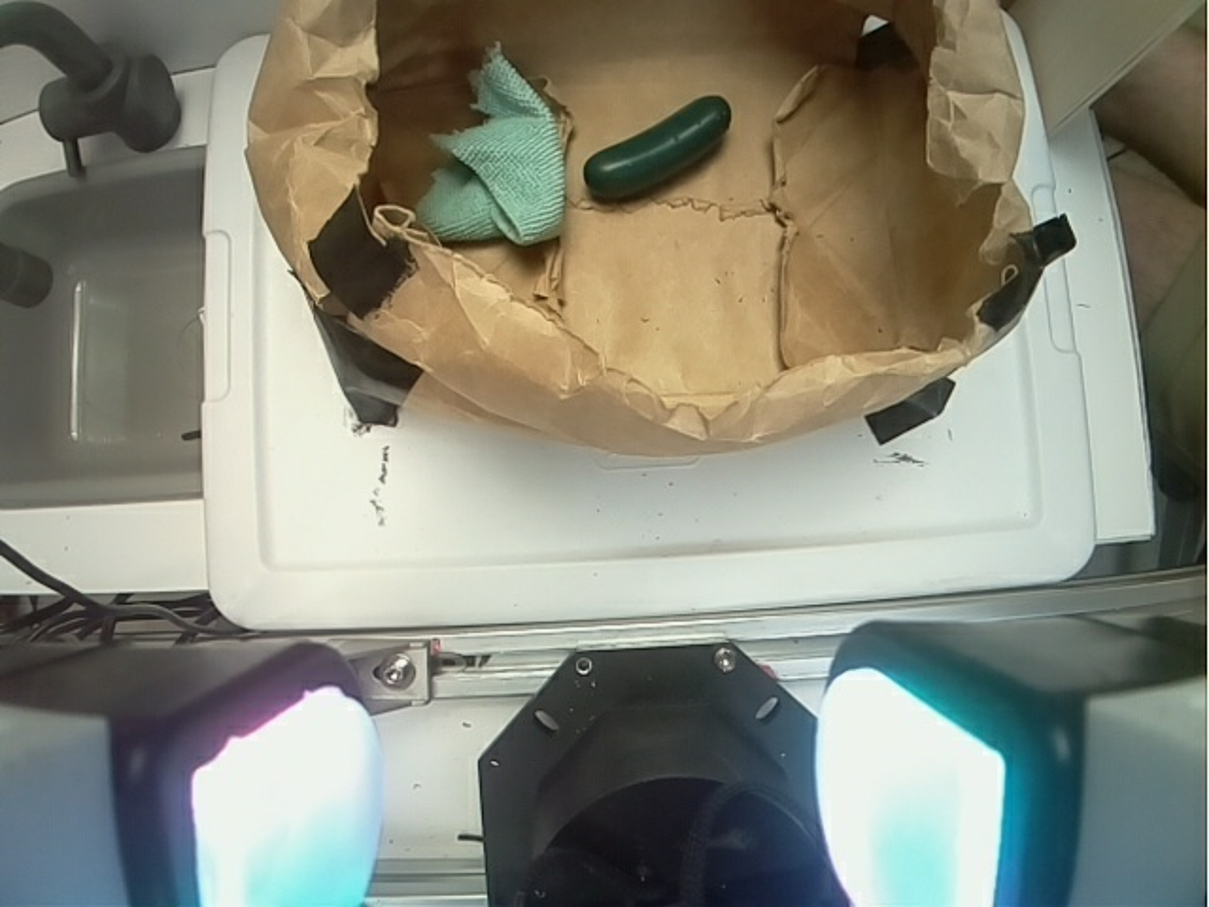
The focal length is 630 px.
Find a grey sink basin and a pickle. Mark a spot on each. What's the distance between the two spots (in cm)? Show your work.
Grey sink basin: pixel (93, 359), depth ≈ 30.1 cm
Pickle: pixel (658, 148), depth ≈ 27.0 cm
Offset in the image plane ≈ 29.4 cm
Depth offset = 30.1 − 27.0 = 3.1 cm
Straight-line distance = √(offset in the image plane² + depth offset²) = √(29.4² + 3.1²) = 29.6 cm
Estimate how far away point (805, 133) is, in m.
0.28
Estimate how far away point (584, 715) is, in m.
0.25
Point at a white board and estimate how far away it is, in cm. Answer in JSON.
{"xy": [662, 511], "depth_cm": 28.1}
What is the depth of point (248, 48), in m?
0.30
